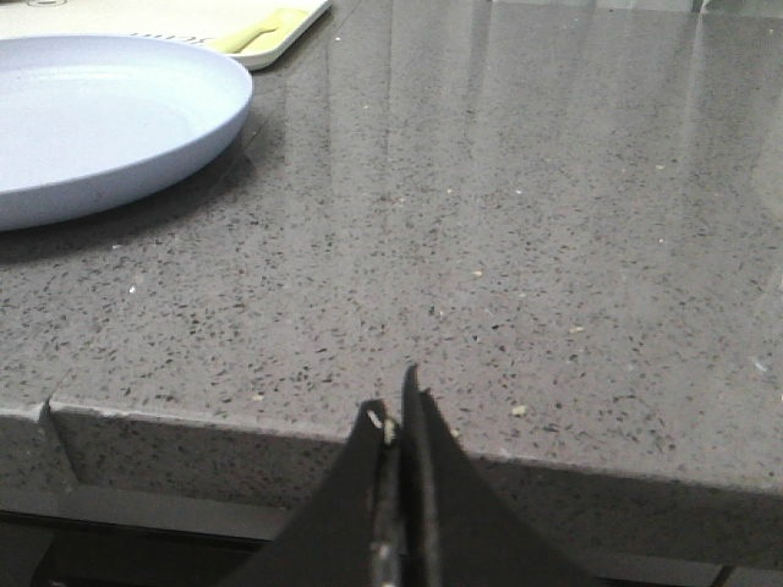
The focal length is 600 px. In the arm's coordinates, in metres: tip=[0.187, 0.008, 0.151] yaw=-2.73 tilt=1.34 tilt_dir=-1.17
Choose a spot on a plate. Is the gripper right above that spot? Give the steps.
Plate: pixel (105, 115)
Spot straight below the gripper: (402, 573)
Gap right in the picture ≈ -0.168 m
Gap up in the picture ≈ 0.272 m
Picture right, in the arm's axes = (cos(yaw), sin(yaw)) = (cos(-2.73), sin(-2.73)) = (-0.916, -0.400)
Picture up, in the arm's axes = (-sin(yaw), cos(yaw)) = (0.400, -0.916)
Move = gap right × picture right + gap up × picture up = -0.168 × (-0.916, -0.400) + 0.272 × (0.400, -0.916) = (0.263, -0.182) m
Target = tip + move = (0.187, 0.008) + (0.263, -0.182) = (0.450, -0.174) m
Distance to move = √(0.263² + (-0.182)²) = 0.320 m
Lined up (within 0.02 m)? 0.320 ≥ 0.02, so no
